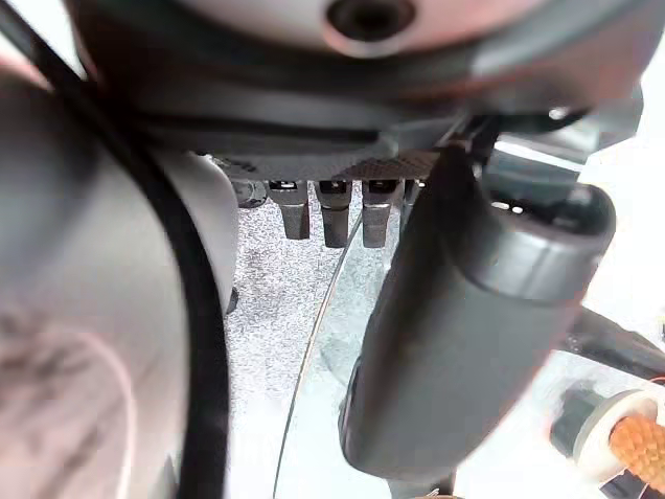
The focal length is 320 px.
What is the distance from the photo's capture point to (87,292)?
0.058m

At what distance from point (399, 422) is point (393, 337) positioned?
0.025 meters

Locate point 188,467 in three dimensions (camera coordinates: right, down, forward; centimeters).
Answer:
(-3.0, 4.6, 6.7)

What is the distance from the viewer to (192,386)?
71 mm

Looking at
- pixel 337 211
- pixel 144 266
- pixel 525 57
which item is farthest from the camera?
pixel 337 211

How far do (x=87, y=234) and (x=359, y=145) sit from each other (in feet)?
0.170

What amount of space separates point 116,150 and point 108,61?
0.056 feet

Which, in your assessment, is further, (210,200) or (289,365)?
(289,365)

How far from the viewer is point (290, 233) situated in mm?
167

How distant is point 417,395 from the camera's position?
0.072m

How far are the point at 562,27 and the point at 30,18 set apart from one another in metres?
0.317

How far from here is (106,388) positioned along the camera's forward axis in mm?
58

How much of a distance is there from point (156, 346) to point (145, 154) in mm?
38

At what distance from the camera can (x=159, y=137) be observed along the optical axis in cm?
6.3

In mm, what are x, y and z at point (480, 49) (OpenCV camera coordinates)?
(20, -27, 44)

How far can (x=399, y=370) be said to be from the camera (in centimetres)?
7.1

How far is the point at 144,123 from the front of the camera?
0.197 feet

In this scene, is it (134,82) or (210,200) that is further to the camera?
(210,200)

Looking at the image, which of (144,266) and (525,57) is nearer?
(525,57)

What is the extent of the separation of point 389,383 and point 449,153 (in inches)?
2.10

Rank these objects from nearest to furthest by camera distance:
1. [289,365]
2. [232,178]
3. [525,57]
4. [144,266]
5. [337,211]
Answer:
[525,57], [144,266], [232,178], [337,211], [289,365]

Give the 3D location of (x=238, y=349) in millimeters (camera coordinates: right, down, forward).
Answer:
(-208, 226, 718)

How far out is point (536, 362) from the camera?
6.1 cm
